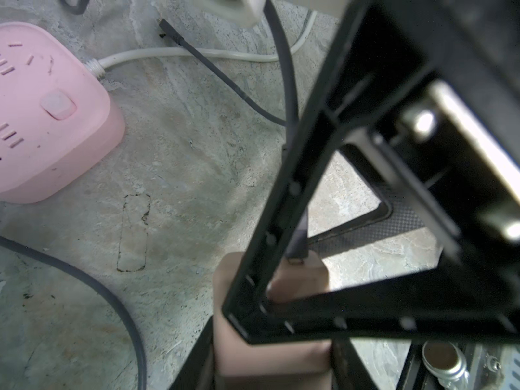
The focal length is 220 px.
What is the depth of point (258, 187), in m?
0.194
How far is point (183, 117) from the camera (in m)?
0.193
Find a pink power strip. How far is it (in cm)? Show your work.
Position in the image: (46, 123)
Endpoints: (45, 31), (45, 198)
Span in the image = 198 - 31 = 167 px
Physical span ≈ 10.9 cm
Distance from the camera = focal length * physical span / span in the image = 220 * 10.9 / 167 = 14.4 cm
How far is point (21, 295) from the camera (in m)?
0.143
